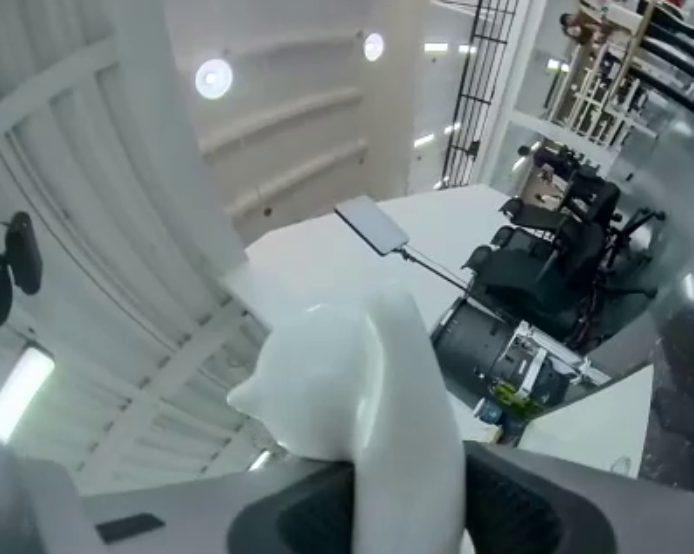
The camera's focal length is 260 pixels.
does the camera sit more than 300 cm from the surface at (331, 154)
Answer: Yep.
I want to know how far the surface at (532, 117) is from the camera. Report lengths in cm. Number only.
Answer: 393.3
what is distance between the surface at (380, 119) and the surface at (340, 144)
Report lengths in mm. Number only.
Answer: 1005
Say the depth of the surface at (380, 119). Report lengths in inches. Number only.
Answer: 211.6
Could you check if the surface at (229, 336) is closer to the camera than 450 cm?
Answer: Yep.
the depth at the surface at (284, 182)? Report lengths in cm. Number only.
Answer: 542.5
